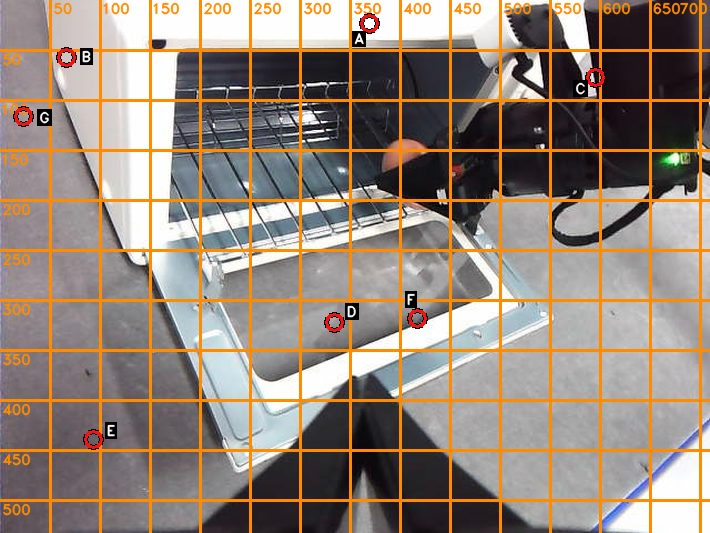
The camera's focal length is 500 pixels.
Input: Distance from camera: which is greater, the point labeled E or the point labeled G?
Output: Checking the point labeled E against the point labeled G, the farther from the camera turns out to be the point labeled G.
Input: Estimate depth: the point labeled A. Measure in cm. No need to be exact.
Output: From the look of it, the point labeled A is 29 centimetres from the camera.
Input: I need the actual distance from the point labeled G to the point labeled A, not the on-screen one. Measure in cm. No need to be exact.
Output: The 3D distance between the point labeled G and the point labeled A comes to 32 centimetres.
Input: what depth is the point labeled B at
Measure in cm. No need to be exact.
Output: The range from the camera to the point labeled B is 35 centimetres.
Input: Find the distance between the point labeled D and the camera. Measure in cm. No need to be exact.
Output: Along the camera's viewing axis, the point labeled D is 41 centimetres out.
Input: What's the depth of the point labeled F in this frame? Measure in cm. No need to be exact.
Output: The depth of the point labeled F is 44 centimetres.
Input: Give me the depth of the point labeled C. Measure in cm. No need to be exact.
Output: From the look of it, the point labeled C is 29 centimetres from the camera.
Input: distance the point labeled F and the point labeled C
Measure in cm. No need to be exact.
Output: The 3D distance between the point labeled F and the point labeled C comes to 23 centimetres.
